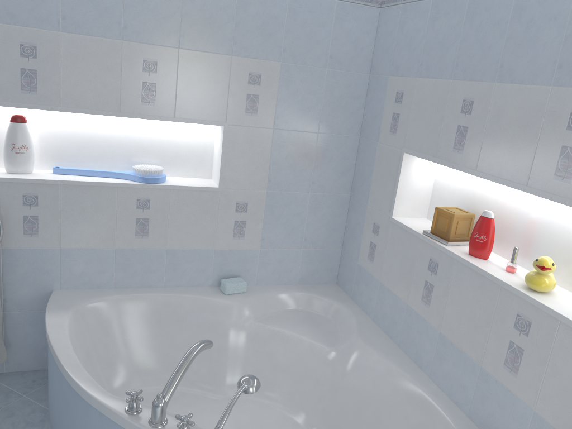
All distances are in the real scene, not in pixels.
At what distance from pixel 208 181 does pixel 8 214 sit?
3.17 ft

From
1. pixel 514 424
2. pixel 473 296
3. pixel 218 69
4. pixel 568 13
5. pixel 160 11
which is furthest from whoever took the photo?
pixel 218 69

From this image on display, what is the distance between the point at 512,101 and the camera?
170 cm

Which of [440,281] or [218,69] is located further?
[218,69]

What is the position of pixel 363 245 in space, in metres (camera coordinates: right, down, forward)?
(0.42, 0.17, 2.67)

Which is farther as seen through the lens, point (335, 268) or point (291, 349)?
point (335, 268)

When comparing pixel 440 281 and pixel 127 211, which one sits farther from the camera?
pixel 127 211

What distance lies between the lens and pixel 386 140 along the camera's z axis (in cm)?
248

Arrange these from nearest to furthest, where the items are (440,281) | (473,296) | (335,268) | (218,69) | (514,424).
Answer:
(514,424) < (473,296) < (440,281) < (218,69) < (335,268)

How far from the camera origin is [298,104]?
8.47 ft

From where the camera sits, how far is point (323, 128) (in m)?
2.66

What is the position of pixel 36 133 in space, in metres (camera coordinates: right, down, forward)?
(-1.21, -0.39, 2.41)

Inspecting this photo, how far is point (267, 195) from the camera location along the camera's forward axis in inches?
105

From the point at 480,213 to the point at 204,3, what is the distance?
156 centimetres

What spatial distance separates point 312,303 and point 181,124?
1.21 metres

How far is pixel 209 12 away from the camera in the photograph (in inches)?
91.2

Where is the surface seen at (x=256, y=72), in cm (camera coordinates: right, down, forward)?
(-15, -70, 247)

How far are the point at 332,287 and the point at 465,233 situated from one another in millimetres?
1017

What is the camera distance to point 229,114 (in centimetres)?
248

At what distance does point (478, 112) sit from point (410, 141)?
0.44 meters

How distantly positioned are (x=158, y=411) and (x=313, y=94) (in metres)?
1.70

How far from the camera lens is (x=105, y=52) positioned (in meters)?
2.23

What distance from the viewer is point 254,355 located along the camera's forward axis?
2.54 m
